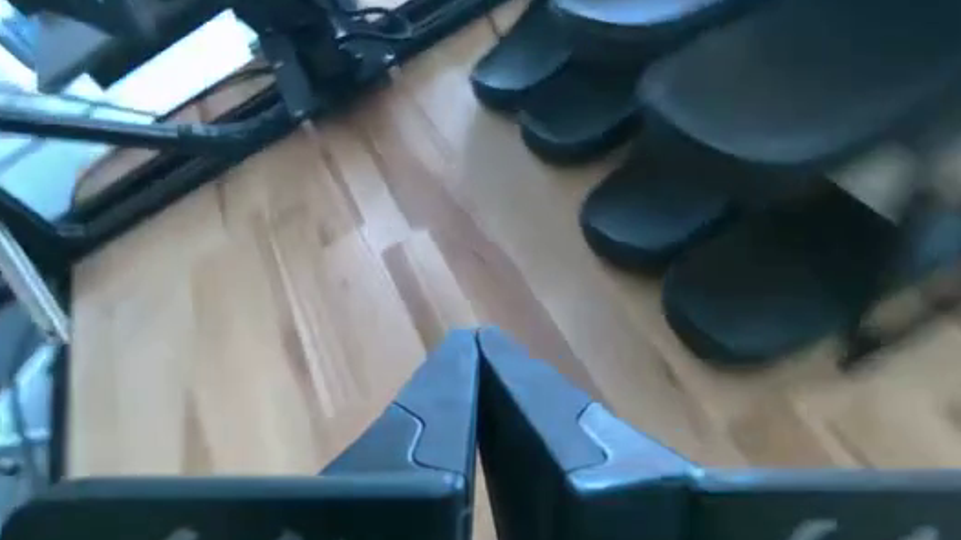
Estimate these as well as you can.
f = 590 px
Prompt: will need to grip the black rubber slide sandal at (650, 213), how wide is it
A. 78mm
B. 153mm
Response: A

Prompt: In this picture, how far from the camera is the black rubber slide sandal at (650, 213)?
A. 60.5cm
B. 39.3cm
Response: B

